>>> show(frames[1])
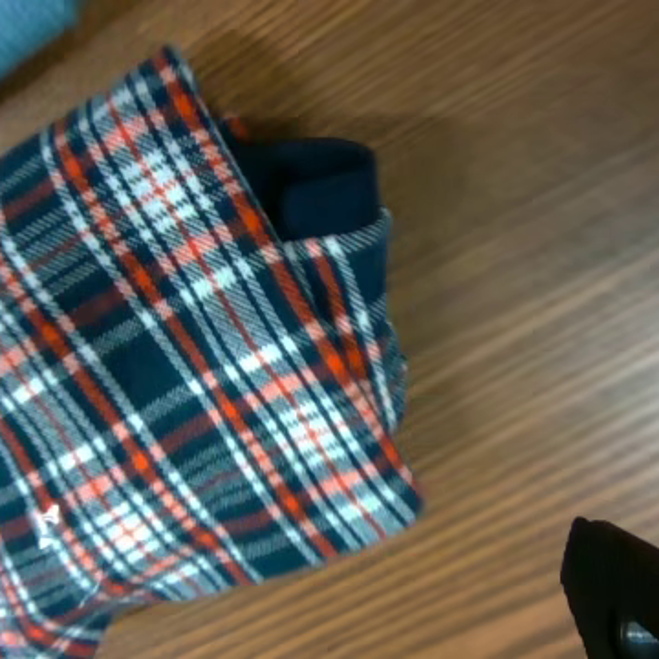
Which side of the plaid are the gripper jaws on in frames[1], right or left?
right

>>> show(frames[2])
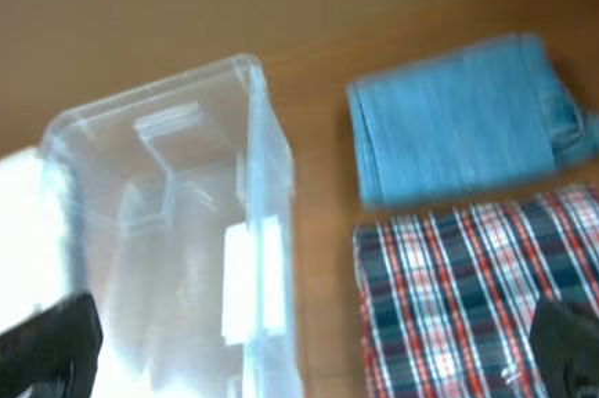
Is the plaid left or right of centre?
right

